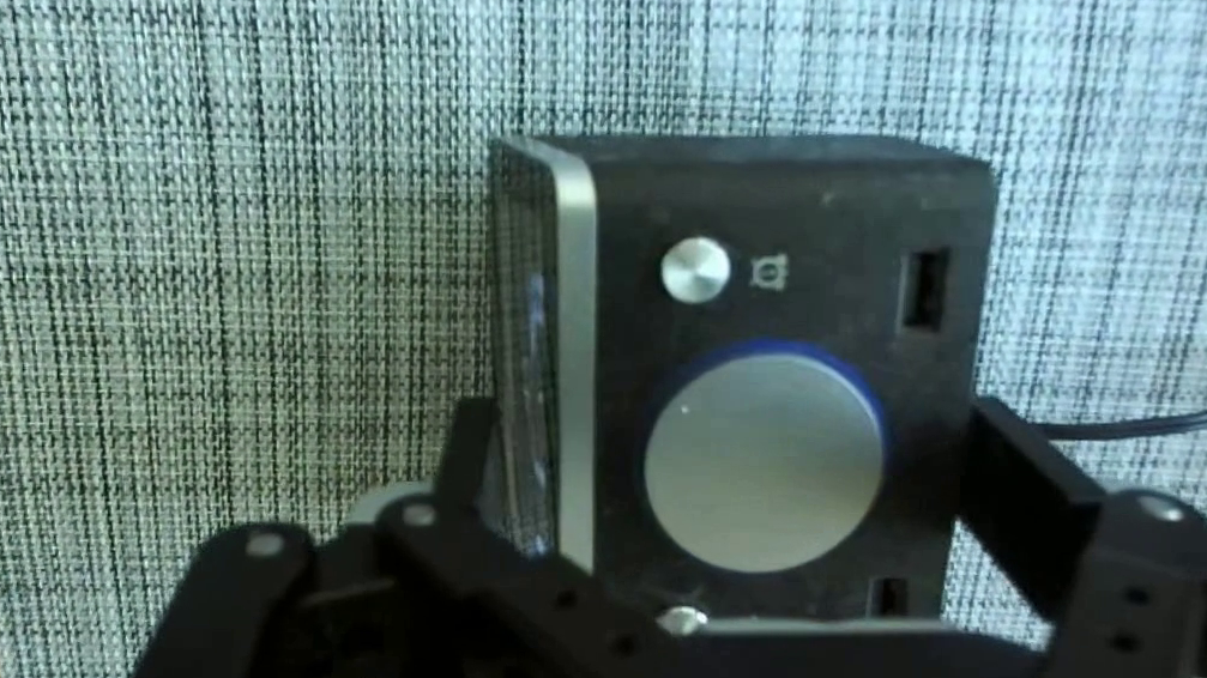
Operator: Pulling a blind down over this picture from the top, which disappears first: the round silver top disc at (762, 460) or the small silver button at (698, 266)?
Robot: The small silver button
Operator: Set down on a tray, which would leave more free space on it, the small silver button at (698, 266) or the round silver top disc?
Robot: The small silver button
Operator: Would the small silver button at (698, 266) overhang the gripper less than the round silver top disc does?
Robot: Yes
